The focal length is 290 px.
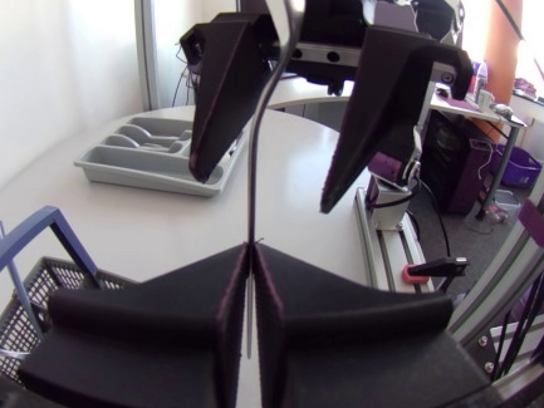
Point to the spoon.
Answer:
(253,176)

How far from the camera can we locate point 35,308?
20.4 cm

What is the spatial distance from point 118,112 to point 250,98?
3.928 feet

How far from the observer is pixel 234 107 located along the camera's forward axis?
124 mm

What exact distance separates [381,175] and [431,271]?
170 millimetres

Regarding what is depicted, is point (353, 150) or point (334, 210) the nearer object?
point (353, 150)

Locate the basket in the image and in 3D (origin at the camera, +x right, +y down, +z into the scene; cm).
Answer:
[39, 306], at (-23.0, 11.4, 20.4)

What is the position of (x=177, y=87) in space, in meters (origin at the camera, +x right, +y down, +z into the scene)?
(-0.542, -0.672, 1.484)

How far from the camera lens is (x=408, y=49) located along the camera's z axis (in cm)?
9.0

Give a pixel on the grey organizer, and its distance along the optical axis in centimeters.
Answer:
[155,152], 57.9 centimeters

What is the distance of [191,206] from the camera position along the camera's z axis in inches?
20.62

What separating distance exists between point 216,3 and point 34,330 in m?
2.31

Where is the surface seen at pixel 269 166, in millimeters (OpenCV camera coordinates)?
(-5, -86, 651)

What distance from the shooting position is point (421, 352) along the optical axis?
38mm

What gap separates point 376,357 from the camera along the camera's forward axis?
0.04 meters

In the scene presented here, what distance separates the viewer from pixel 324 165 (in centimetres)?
67.0

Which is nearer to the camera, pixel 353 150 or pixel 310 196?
pixel 353 150

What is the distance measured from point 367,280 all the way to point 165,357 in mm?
402

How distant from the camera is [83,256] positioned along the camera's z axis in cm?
22.3
